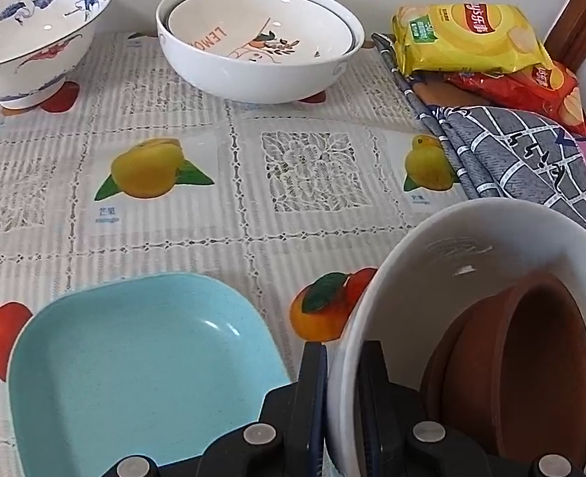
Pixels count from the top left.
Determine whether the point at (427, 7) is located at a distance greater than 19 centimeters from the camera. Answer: yes
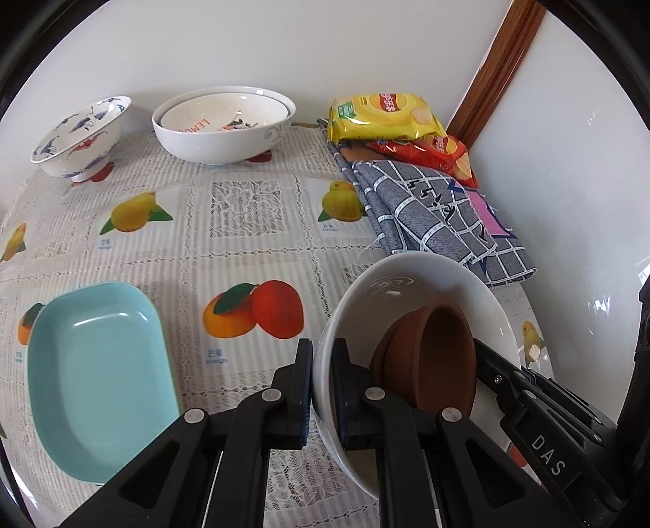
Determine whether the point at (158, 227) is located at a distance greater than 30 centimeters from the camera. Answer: no
